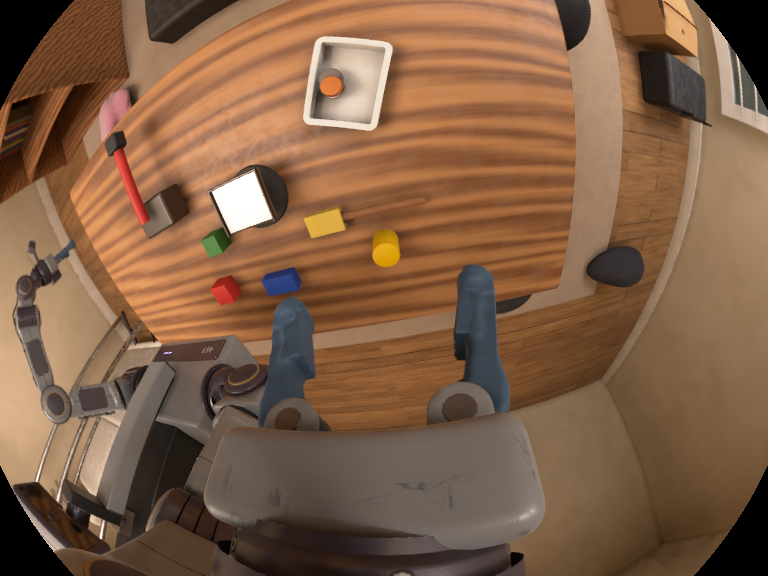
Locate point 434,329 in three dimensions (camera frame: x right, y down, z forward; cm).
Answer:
(36.2, 29.8, 178.8)

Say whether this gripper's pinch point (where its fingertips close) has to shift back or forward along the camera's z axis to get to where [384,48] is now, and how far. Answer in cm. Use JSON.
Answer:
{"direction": "forward", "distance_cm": 17.8}

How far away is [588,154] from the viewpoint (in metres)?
0.990

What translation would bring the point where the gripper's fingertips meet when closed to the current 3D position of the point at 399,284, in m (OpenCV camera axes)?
(0.041, -0.014, 0.523)

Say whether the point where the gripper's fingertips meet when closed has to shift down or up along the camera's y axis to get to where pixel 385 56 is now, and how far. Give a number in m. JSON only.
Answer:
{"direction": "up", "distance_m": 0.399}

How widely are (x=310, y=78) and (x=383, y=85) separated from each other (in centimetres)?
13.0

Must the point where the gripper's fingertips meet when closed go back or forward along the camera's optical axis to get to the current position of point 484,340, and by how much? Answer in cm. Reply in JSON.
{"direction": "back", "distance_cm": 4.5}

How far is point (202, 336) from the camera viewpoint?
77.9 centimetres

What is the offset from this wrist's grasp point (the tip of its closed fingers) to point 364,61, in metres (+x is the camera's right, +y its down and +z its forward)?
(-0.034, -0.416, 0.210)

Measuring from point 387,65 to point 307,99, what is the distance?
15.2cm

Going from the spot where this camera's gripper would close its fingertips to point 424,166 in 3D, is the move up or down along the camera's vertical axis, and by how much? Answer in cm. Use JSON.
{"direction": "up", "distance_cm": 24.9}

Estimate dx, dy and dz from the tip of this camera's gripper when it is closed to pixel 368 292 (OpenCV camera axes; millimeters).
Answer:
(-39, 6, 537)

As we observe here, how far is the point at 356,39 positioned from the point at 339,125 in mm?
170

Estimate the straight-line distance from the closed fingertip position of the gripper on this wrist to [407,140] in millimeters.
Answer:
429

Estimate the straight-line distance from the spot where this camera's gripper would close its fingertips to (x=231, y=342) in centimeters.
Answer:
43.4

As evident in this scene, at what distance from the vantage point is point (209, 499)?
0.108ft

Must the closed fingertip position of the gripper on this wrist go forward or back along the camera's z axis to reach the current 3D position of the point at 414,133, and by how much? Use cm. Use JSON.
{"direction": "forward", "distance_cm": 30.4}

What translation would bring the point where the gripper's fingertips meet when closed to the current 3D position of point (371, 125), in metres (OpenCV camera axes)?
(-0.021, -0.293, 0.266)

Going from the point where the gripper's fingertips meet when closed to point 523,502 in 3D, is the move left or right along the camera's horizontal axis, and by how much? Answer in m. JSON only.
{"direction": "right", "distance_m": 0.024}

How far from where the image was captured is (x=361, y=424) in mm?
2885
